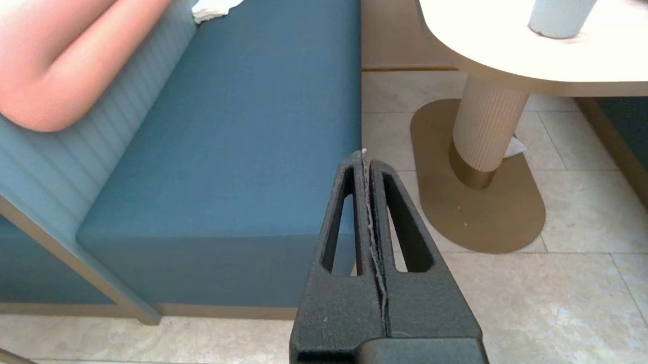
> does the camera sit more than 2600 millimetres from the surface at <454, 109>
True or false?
False
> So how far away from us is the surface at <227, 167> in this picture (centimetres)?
About 69.9 centimetres
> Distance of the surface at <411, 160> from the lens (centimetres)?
About 136.2 centimetres
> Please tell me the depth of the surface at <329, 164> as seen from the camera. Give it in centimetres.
About 68.7 centimetres
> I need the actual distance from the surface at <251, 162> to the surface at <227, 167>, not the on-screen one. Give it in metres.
About 0.047 metres
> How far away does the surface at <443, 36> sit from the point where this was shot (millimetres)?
About 447 millimetres
